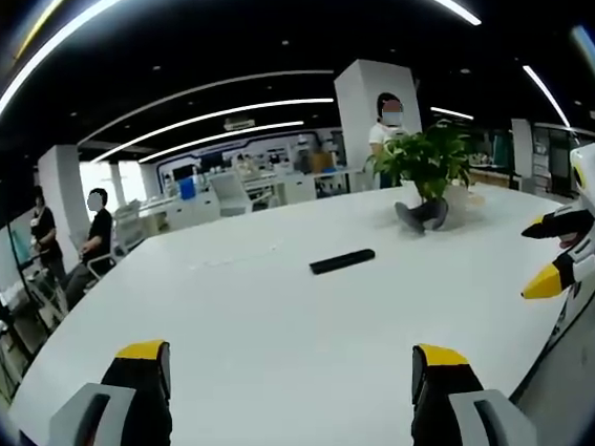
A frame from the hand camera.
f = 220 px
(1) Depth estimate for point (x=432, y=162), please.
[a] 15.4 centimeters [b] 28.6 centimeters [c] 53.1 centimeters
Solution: [c] 53.1 centimeters
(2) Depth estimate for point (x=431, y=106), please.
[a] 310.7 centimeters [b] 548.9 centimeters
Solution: [a] 310.7 centimeters
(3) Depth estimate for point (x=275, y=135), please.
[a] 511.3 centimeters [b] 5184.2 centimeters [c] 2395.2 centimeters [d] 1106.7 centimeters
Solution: [a] 511.3 centimeters
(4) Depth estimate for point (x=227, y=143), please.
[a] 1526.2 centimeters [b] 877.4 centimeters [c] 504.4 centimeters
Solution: [c] 504.4 centimeters
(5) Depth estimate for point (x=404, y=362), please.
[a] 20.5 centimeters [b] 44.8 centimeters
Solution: [a] 20.5 centimeters
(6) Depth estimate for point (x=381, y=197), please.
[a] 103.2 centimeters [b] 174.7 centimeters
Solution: [a] 103.2 centimeters
